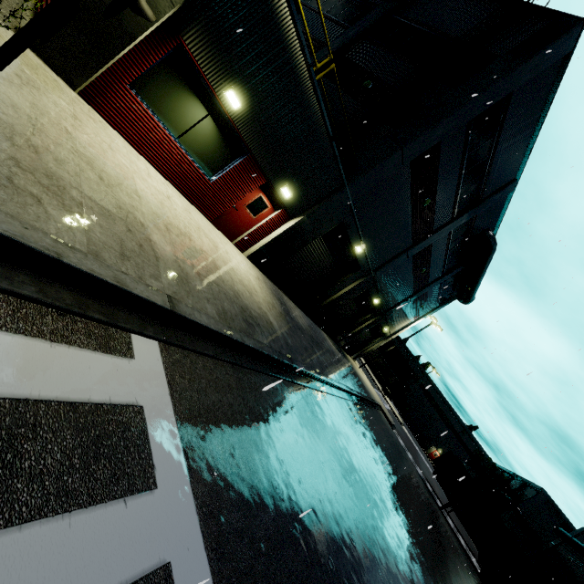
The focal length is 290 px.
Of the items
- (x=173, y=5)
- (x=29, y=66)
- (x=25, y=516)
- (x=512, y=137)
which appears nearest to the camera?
(x=25, y=516)

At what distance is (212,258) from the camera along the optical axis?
7.74 meters

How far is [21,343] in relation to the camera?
96.5 inches

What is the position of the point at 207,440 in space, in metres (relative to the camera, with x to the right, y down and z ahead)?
(-1.10, 1.93, 3.80)

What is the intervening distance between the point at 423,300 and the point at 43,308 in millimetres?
29135

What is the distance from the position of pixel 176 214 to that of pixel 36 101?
3135 millimetres

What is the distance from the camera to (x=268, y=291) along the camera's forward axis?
39.7 ft

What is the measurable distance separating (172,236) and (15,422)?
461 centimetres

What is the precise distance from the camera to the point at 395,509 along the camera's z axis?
10.6 metres

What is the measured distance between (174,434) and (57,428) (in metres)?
1.29

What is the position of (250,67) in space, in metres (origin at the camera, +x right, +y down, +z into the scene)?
(-1.03, -5.56, 7.24)

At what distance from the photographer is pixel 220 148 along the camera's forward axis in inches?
337

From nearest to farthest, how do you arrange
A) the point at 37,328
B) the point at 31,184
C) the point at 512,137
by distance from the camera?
the point at 37,328, the point at 31,184, the point at 512,137

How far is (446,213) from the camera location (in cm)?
1697

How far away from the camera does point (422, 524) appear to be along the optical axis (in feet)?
44.8

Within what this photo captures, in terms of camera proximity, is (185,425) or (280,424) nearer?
(185,425)

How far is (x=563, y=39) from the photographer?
34.8 feet

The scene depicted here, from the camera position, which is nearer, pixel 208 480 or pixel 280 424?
pixel 208 480

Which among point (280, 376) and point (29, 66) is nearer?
point (29, 66)

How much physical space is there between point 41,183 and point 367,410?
820 inches

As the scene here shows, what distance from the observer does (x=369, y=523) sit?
7328 millimetres

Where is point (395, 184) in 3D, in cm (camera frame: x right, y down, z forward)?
(463, -479, 1305)

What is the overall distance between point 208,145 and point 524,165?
57.2 feet
